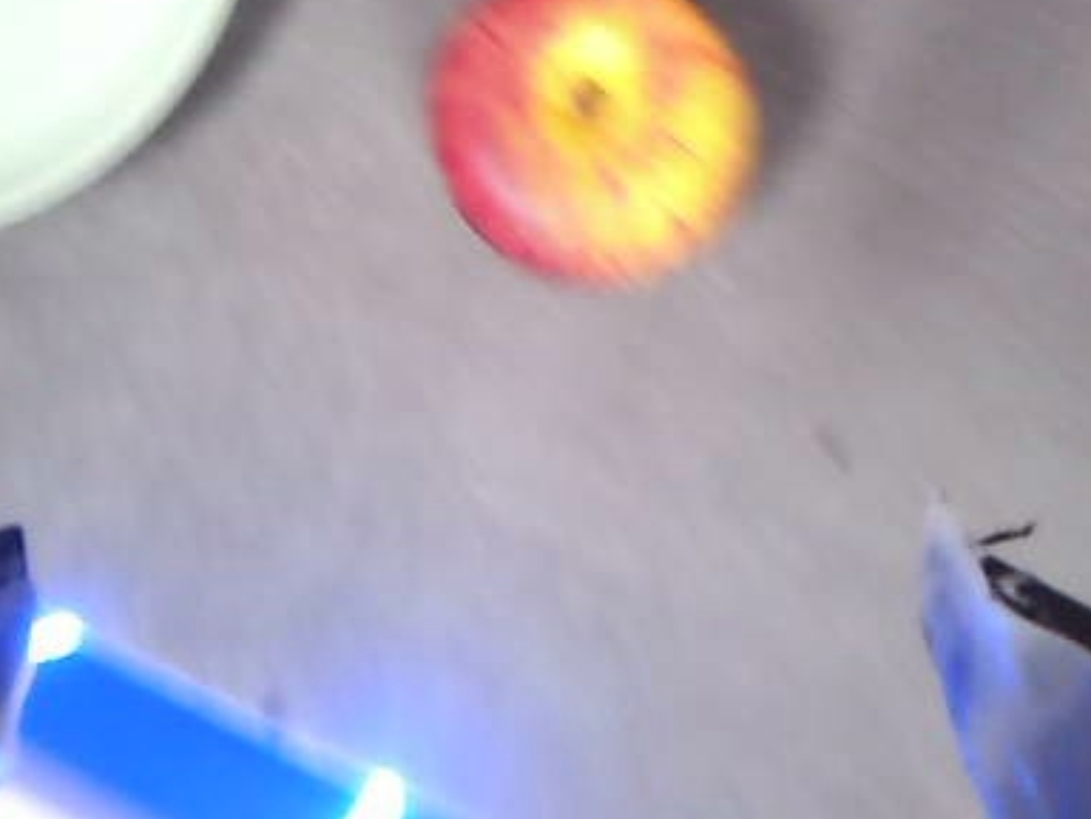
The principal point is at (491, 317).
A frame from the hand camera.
- Please provide the camera-relative position of the apple as an (x, y, z) triple in cm, using the convention x right, y down, z forward.
= (2.1, -4.5, 26.9)
